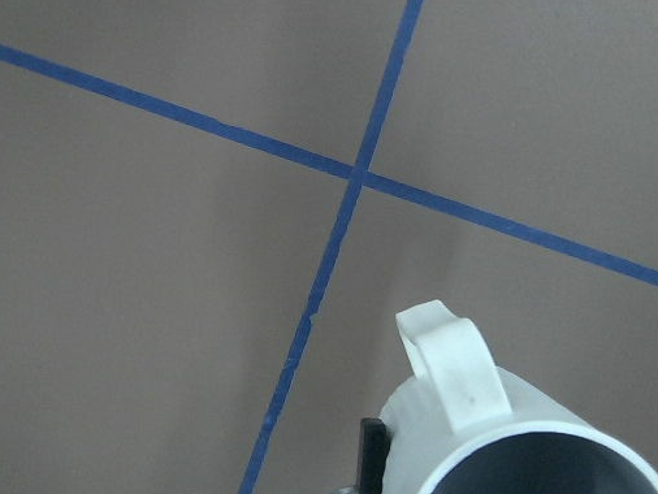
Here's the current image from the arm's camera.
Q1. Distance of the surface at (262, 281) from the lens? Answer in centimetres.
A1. 41.7

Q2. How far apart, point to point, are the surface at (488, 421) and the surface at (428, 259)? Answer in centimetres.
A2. 24.5

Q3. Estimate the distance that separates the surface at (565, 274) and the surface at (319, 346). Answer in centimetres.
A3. 17.5

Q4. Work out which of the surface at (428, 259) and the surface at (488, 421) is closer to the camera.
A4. surface at (488, 421)

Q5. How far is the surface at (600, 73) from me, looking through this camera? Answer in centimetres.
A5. 39.9

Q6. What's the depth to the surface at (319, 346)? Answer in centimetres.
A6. 42.2

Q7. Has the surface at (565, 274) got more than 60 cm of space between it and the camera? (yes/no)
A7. no

